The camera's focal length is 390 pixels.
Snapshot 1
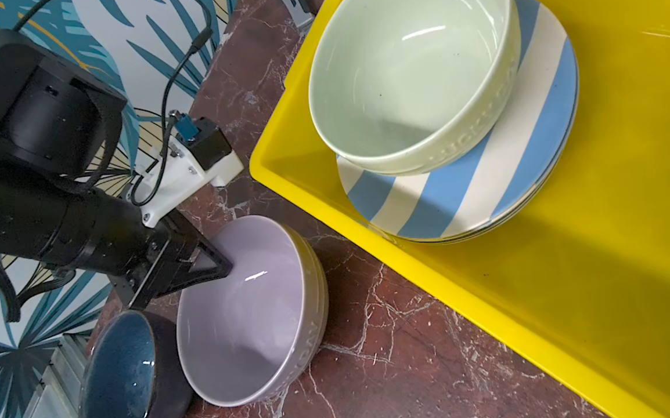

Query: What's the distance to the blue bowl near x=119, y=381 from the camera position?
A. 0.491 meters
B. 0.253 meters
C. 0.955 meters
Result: A
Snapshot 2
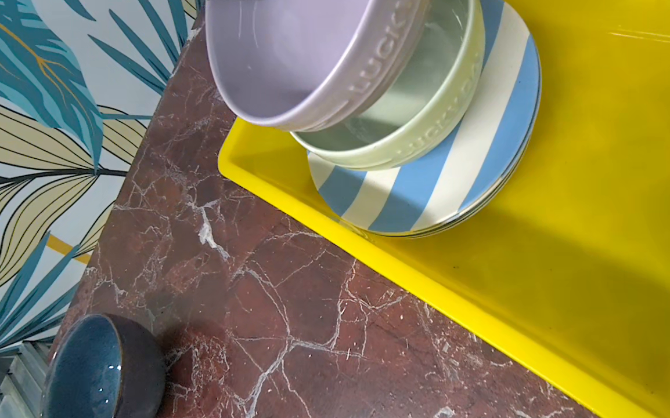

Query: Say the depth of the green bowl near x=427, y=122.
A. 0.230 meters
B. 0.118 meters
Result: A
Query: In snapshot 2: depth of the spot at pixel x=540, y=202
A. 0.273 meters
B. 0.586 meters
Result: A
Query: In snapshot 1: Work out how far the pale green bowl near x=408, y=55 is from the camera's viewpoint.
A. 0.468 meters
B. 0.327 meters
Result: B
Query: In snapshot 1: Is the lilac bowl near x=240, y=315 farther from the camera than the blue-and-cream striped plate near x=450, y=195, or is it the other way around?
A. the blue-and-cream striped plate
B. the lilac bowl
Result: B
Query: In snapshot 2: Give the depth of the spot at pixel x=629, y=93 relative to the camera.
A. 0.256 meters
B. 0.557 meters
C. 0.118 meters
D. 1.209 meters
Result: A
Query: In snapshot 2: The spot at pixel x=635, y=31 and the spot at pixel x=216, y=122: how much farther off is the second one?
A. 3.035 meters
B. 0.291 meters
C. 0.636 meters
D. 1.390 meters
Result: B
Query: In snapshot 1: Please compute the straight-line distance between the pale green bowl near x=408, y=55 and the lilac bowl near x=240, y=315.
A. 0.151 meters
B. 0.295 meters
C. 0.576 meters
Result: B
